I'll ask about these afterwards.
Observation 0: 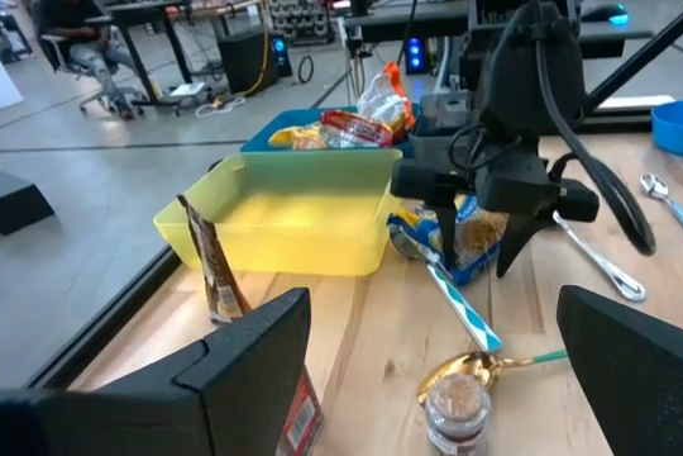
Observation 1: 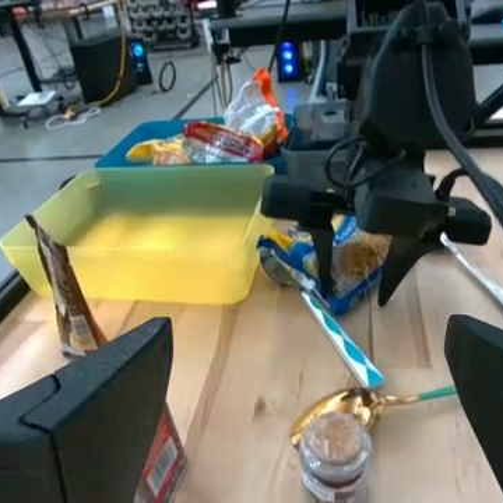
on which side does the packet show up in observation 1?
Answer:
right
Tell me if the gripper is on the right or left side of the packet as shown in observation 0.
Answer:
left
